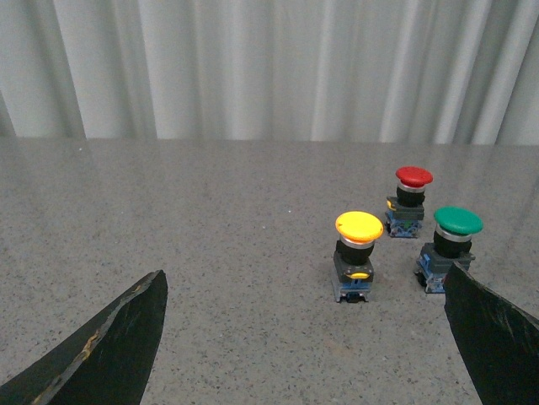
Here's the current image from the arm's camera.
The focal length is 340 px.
Camera view: the yellow button at pixel (360, 227) left or right of the gripper?
Answer: right
How far away along the pointing direction is the green button at pixel (456, 219) from the gripper fingertips?
Answer: 16.5 cm
Ignoring left-right and up-down, how far ahead of the fingers along the tool axis is the yellow button at pixel (360, 227)?
Answer: 15.1 cm
distance left right from fingers to the green button at pixel (456, 219)?
Answer: right 15.2 cm
sideways move needed to align with the red button at pixel (413, 176)?
Answer: right 14.4 cm
From the camera, how far is the red button at pixel (413, 176)?
Answer: 35.6 cm
